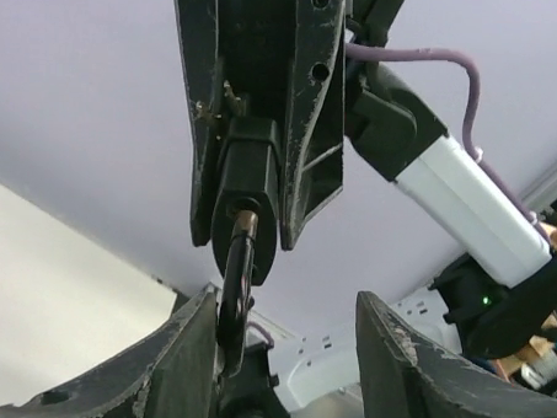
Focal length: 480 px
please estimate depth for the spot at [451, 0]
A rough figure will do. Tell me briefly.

64 centimeters, roughly.

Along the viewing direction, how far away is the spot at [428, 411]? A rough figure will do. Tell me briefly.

Close to 7 centimeters.

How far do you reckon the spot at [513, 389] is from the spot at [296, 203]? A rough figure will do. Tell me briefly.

Straight line: 16 centimeters.

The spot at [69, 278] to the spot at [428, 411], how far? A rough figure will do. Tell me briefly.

My estimate is 63 centimeters.

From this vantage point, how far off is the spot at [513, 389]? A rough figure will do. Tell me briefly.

About 7 centimeters from the camera.

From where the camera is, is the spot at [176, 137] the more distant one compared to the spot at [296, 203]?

yep

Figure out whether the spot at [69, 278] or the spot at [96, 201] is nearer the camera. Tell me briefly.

the spot at [69, 278]

